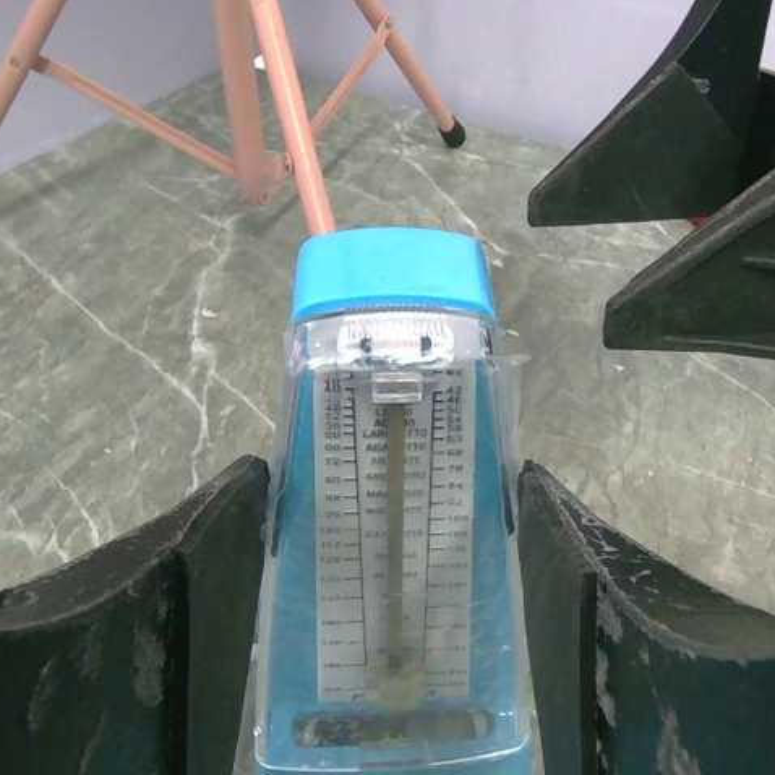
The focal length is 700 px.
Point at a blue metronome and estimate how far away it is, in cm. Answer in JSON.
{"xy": [391, 654], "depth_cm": 12.8}
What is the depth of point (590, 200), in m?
0.250
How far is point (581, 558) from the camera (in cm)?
9.1
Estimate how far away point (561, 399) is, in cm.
39.3
